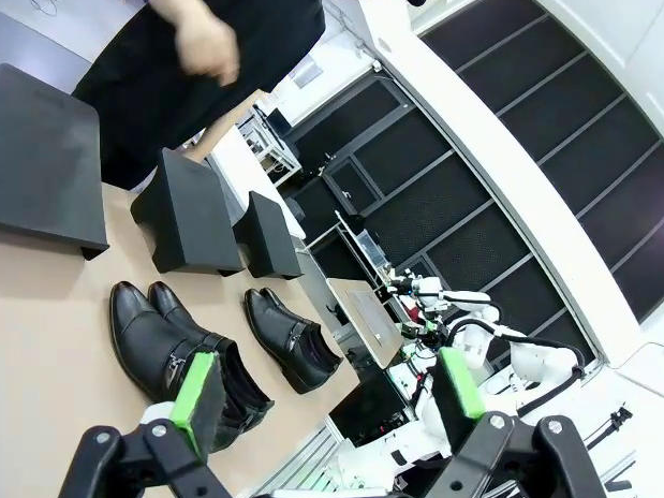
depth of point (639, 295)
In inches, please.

About 137.4 inches.

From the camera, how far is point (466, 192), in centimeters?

Approximately 461.3 centimeters.

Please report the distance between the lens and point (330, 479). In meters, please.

Estimated at 0.914 meters.

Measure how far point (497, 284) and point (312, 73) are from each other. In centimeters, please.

Just about 406.1 centimeters.

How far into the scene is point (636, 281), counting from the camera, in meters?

Its depth is about 3.532 meters.

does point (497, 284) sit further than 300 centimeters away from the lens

yes

